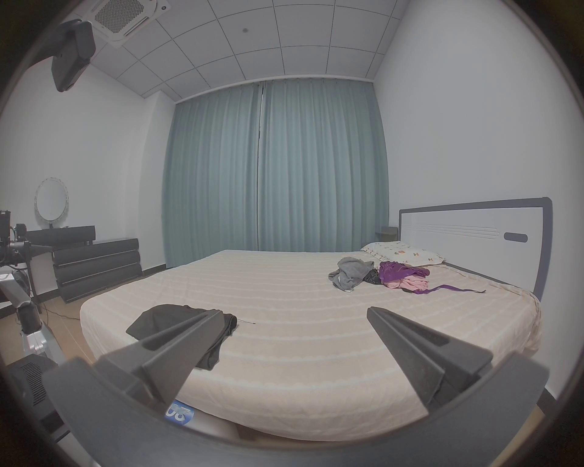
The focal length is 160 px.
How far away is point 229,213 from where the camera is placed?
6.514ft

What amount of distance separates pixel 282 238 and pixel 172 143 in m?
2.425

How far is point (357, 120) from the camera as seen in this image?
1.759 metres

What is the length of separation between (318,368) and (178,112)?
355.5cm

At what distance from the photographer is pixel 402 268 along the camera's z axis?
2.207 feet

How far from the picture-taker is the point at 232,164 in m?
1.934

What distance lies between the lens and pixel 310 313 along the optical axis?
1.674 ft

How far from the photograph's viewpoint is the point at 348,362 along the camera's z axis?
288 millimetres

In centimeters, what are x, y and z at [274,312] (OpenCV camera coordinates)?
(-6.0, 27.6, 51.7)

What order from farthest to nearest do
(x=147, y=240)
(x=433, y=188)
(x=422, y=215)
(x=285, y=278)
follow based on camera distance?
(x=147, y=240)
(x=422, y=215)
(x=433, y=188)
(x=285, y=278)

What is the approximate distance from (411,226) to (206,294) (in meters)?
1.732

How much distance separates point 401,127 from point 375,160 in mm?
536

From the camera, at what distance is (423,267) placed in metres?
0.900

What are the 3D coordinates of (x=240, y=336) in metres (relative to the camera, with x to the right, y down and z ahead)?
(-0.142, 0.287, 0.383)

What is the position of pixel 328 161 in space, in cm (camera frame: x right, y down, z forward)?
(46.8, -90.2, 183.9)

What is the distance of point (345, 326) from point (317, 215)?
5.153ft

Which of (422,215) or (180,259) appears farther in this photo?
(180,259)

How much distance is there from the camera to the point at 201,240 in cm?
205.8

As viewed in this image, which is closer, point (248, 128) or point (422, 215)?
point (422, 215)

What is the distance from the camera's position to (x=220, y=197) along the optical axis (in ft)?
6.494

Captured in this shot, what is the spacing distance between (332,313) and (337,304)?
0.065 metres

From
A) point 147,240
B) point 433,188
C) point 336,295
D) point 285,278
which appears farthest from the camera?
point 147,240

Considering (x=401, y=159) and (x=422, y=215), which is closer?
(x=422, y=215)
